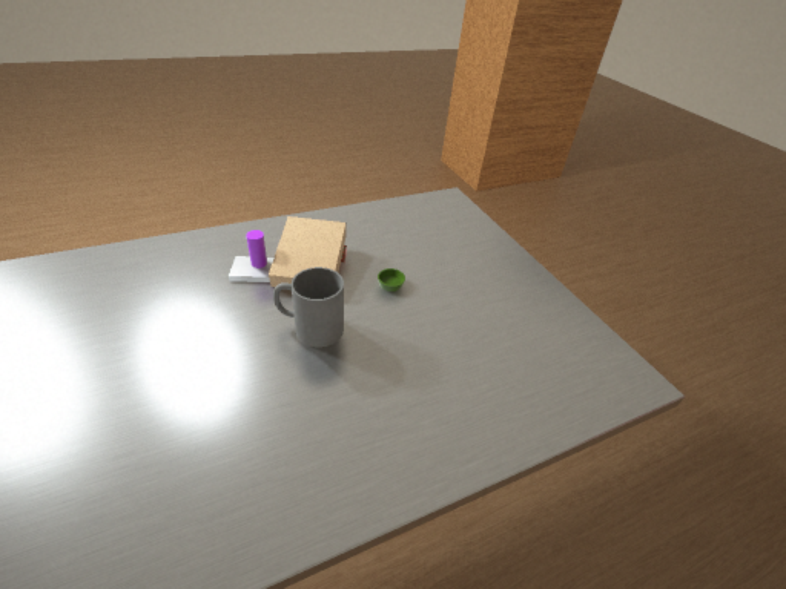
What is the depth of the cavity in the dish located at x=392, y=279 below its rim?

0.014 metres.

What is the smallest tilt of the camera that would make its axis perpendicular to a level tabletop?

49°.

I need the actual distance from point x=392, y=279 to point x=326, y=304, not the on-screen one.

0.224 metres.

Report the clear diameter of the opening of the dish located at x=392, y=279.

0.048 metres.

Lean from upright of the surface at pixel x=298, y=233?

78°.

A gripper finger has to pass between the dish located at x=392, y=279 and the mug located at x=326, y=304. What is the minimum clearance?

0.111 metres.

